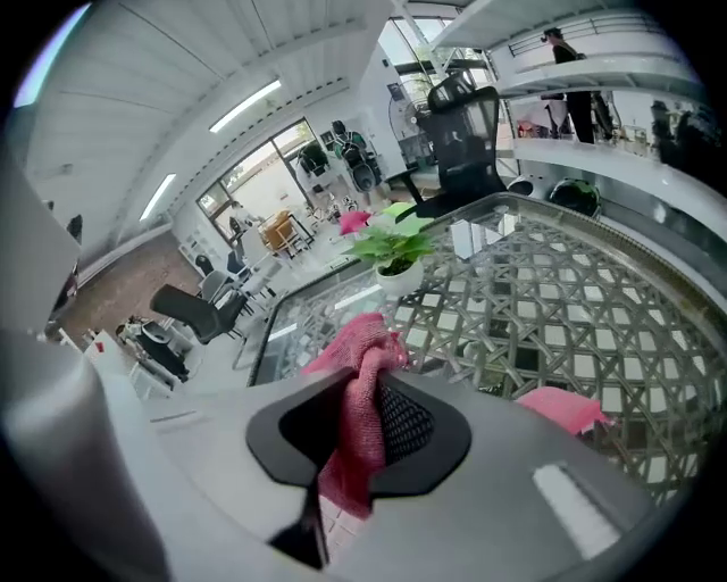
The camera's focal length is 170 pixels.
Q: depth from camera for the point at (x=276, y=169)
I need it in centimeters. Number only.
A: 331.4
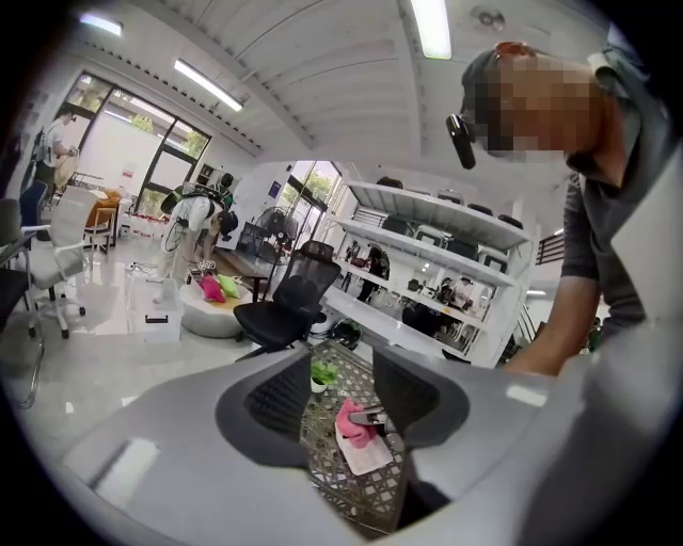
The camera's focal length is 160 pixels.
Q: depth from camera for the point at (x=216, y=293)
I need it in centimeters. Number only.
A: 136.3
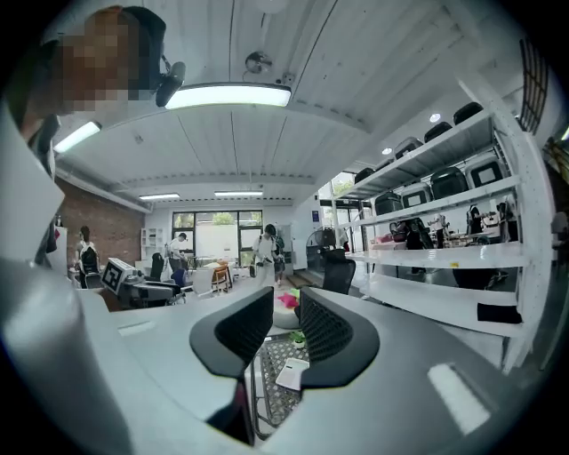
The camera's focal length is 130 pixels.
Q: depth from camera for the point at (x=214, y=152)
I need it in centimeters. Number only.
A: 205.7
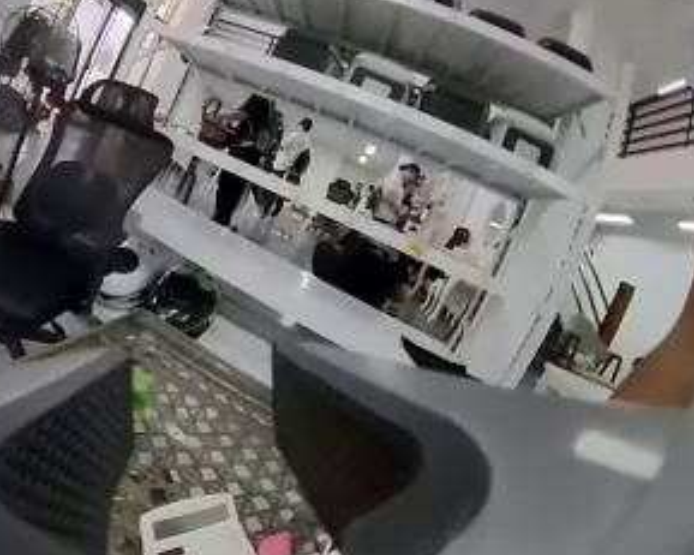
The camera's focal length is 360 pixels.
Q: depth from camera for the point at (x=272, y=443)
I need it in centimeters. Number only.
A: 63.6
